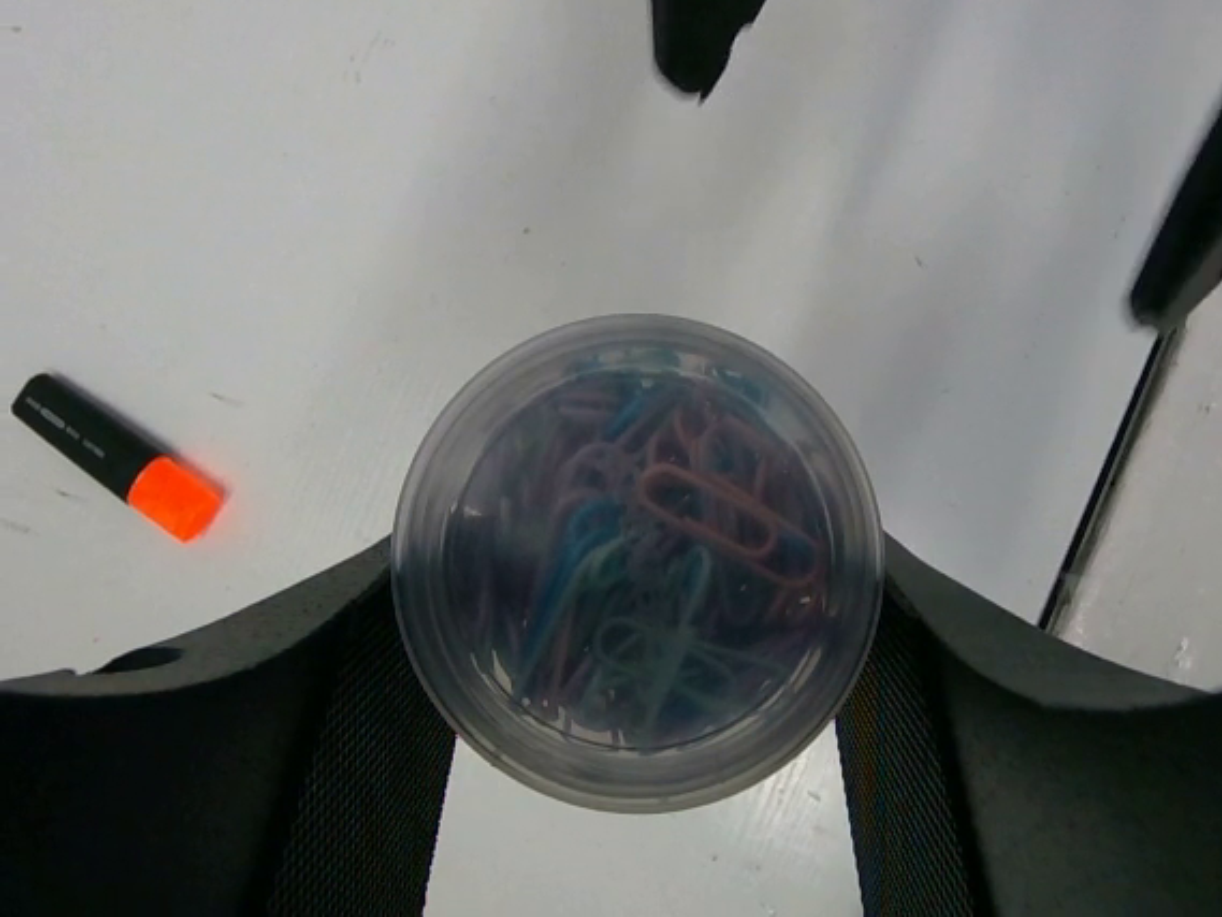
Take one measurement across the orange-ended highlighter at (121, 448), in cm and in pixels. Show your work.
Actual span ≈ 2.7 cm
Edges: (99, 481), (134, 430)
Apparent span = √((134 − 99)² + (481 − 430)²) = 62 px
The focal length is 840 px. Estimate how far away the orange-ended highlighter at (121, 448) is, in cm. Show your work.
Distance = focal length × actual span ÷ apparent span = 840 × 2.7 ÷ 62 = 36.6 cm
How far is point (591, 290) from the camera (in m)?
0.38
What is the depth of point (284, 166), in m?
0.39
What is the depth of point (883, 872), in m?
0.10
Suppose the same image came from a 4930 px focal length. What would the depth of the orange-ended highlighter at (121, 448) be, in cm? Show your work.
Distance = focal length × actual span ÷ apparent span = 4930 × 2.7 ÷ 62 = 214.7 cm
